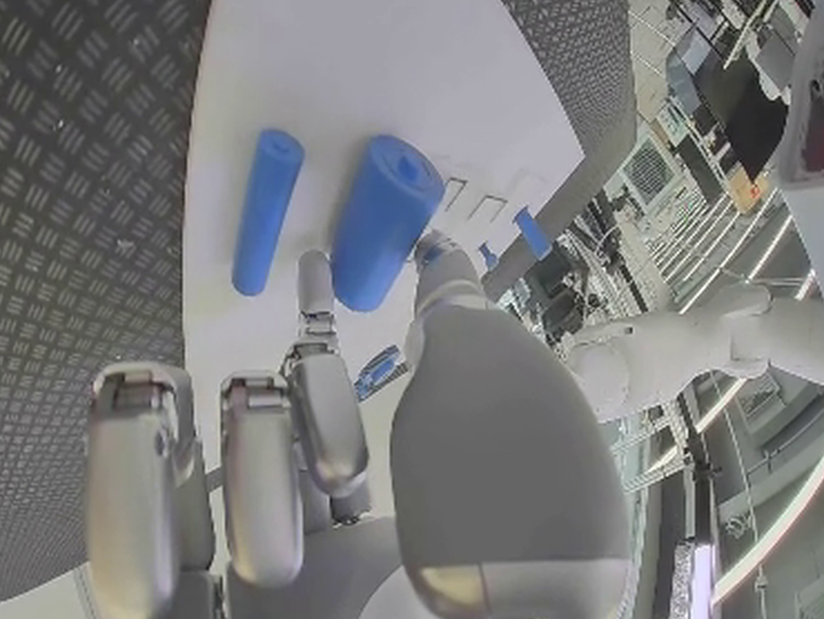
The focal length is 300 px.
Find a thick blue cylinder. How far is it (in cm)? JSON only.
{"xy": [386, 219], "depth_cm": 10.9}
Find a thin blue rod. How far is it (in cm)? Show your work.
Location: (268, 205)
Edge pixels: (246, 295), (284, 133)
Span in pixels = √((284 - 246)² + (295 - 133)²) = 166 px
Physical span ≈ 5.0 cm
Depth = focal length · physical span / span in pixels = 300 · 5.0 / 166 = 9.0 cm
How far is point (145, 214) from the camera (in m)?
0.076
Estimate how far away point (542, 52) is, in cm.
11.8
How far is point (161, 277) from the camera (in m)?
0.096
